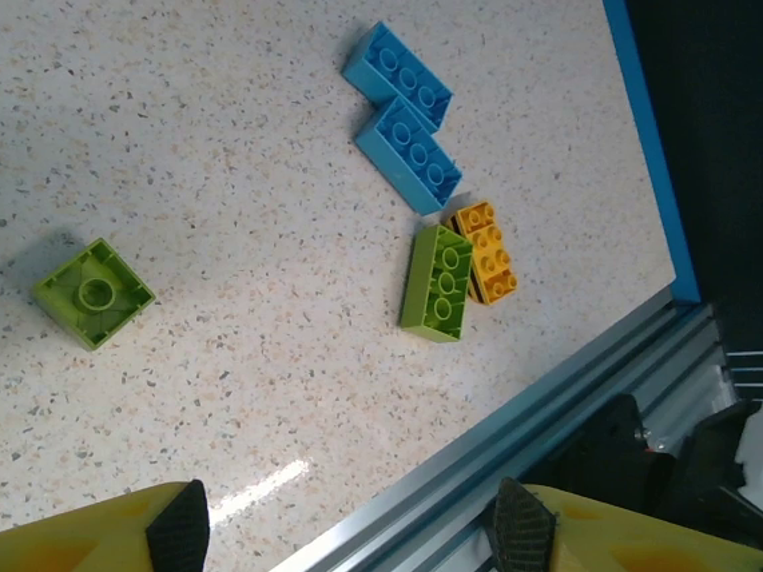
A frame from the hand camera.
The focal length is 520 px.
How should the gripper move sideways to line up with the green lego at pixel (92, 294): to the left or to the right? left
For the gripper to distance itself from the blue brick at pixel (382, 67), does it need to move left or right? left
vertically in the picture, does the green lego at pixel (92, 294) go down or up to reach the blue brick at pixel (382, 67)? up
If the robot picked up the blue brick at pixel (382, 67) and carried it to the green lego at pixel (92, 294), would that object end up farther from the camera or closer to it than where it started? closer
